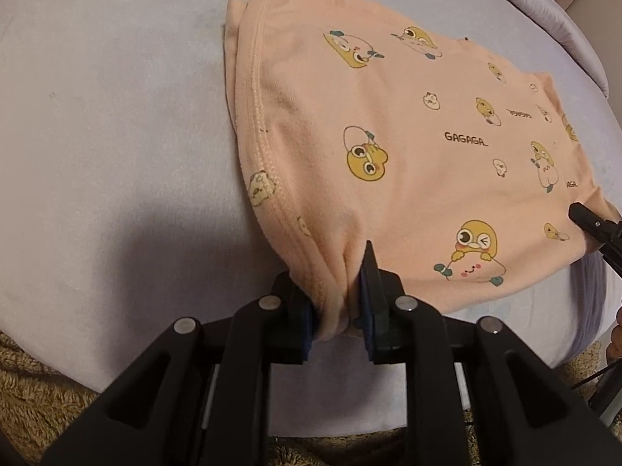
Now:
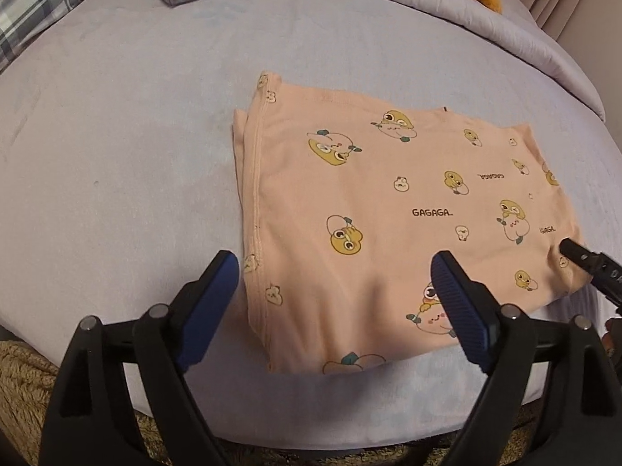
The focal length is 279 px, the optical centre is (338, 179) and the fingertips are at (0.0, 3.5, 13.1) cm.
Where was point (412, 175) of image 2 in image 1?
[442, 94]
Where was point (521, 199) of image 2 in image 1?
[548, 145]
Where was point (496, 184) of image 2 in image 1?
[525, 123]
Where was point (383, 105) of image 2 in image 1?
[403, 21]
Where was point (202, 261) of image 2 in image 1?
[169, 181]
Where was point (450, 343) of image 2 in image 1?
[492, 294]
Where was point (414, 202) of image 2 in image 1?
[445, 124]
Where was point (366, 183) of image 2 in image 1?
[392, 93]
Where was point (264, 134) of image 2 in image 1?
[268, 23]
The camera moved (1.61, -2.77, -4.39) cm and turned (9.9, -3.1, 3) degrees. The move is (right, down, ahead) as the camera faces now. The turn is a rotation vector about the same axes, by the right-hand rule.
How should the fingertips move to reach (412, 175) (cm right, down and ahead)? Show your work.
In image 1: (442, 94)
Lens distortion: too large to triangulate
Estimated depth ≈ 21.6 cm
Right of the camera = (x - centre x) · depth / focal length = (412 - 338) · 21.6 / 279 = 5.7 cm
Down from the camera = (y - centre y) · depth / focal length = (175 - 179) · 21.6 / 279 = -0.3 cm
Offset = (right, down, depth) - fingertips = (5.7, -0.3, 21.6) - (0.0, 3.5, 13.1) = (5.7, -3.8, 8.5) cm
Would closing now pinch that exact spot? no
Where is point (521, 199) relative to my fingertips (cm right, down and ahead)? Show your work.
In image 1: (548, 145)
Lens distortion: too large to triangulate
Estimated depth ≈ 23.9 cm
Right of the camera ≈ 18.6 cm
Down from the camera ≈ 2.0 cm
Offset = (right, down, depth) - fingertips = (18.6, 2.0, 23.9) - (0.0, 3.5, 13.1) = (18.6, -1.5, 10.8) cm
Would closing now pinch that exact spot? no
